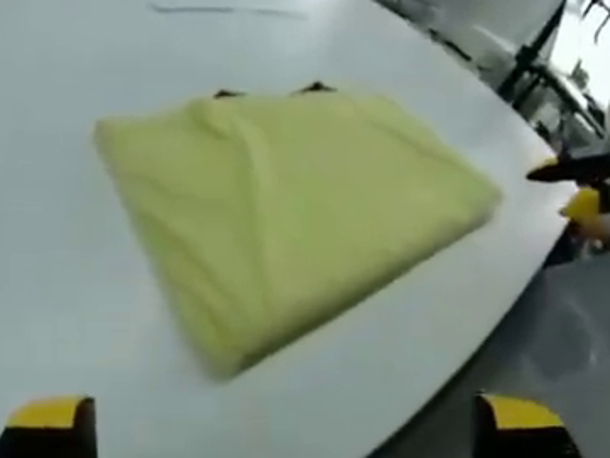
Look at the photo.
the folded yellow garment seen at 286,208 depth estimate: 10 inches
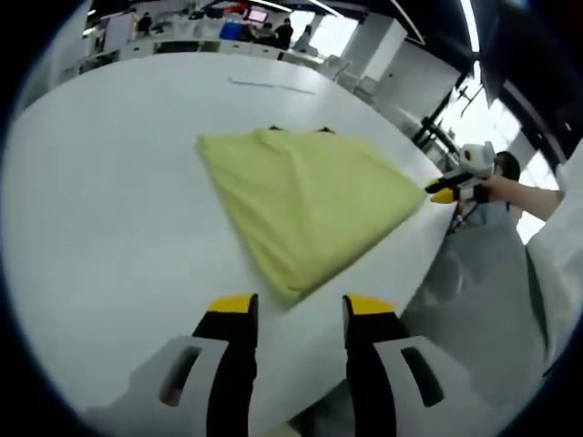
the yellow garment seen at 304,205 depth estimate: 8 inches
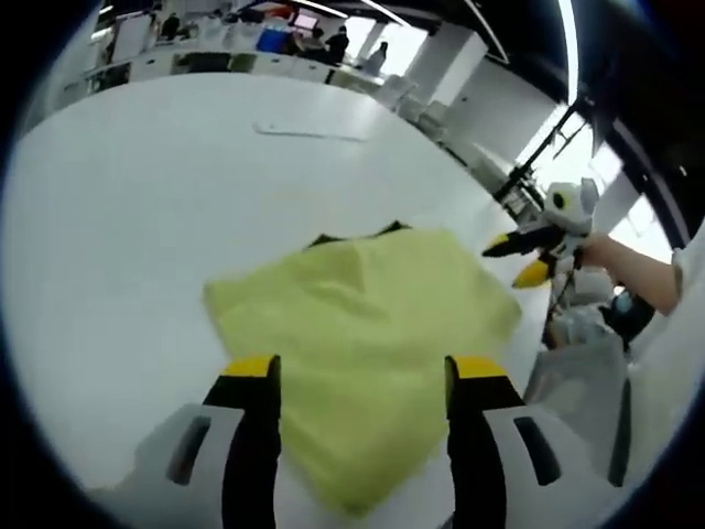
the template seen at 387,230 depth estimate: 12 inches
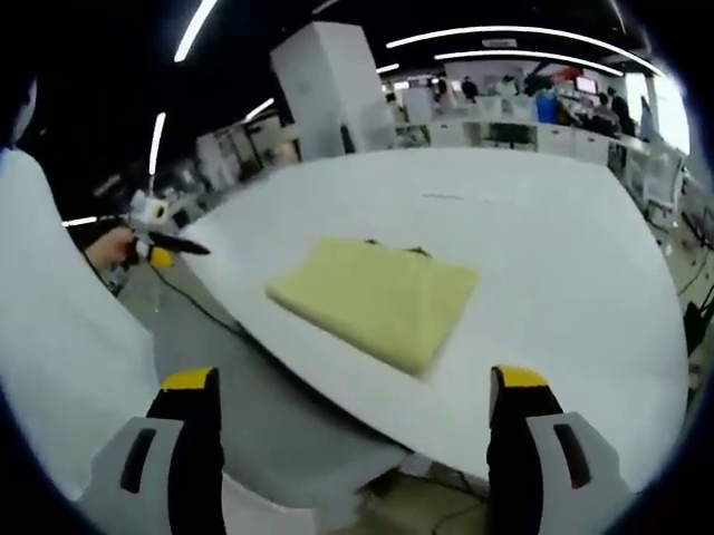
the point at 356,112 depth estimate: 101 inches
